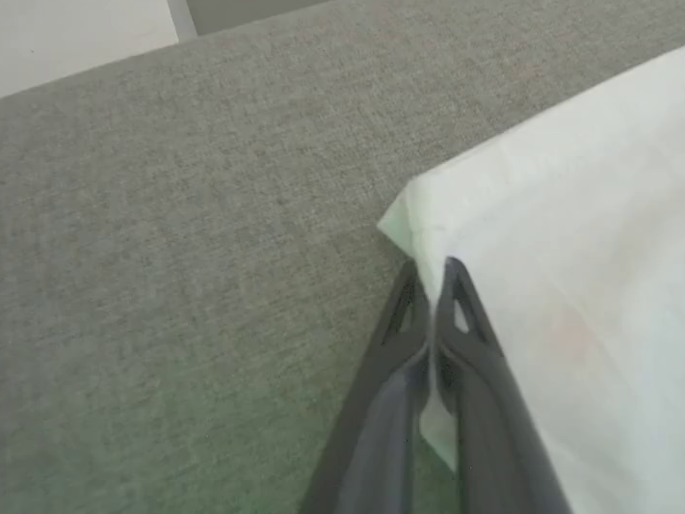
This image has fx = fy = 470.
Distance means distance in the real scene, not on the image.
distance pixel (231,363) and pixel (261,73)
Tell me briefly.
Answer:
Just about 3.0 inches.
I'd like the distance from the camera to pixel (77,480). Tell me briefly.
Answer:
Roughly 3.7 inches.
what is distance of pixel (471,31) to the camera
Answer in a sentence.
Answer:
Pixel (471,31) sits about 5.1 inches away.
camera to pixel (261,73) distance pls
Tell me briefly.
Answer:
5.1 inches.
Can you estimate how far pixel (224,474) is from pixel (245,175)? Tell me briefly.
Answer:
About 2.5 inches.
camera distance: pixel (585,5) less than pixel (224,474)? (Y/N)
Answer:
N.
